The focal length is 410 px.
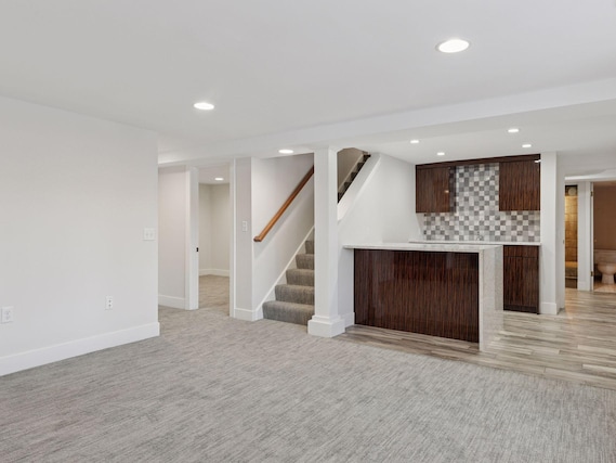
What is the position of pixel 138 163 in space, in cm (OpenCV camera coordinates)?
(-178, -72, 433)

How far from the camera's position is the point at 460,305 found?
4144mm

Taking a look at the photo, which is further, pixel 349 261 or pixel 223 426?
pixel 349 261

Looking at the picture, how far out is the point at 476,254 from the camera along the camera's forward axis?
4027 mm

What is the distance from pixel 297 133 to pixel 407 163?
2.73 metres

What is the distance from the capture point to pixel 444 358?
11.9 feet

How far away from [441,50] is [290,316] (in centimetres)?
352

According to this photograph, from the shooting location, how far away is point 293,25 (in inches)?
81.6

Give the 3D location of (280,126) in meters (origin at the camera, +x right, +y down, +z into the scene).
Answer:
(-0.27, -1.08, 4.17)

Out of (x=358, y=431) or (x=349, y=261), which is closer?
(x=358, y=431)

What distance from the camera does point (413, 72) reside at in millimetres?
2655

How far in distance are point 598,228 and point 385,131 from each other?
808 centimetres

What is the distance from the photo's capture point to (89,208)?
3901mm

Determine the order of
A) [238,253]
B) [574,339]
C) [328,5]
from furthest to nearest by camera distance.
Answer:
[238,253]
[574,339]
[328,5]

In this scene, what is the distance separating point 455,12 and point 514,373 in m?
2.73

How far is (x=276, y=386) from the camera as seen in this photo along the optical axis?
3003 mm

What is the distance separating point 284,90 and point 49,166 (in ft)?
7.27

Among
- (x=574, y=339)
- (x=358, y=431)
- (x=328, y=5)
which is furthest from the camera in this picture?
(x=574, y=339)

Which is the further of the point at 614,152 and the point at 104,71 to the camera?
the point at 614,152

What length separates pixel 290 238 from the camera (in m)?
5.74

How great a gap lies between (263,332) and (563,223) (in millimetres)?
4676

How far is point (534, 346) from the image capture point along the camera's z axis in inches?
156

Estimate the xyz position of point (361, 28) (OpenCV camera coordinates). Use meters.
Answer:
(0.28, -1.05, 2.09)
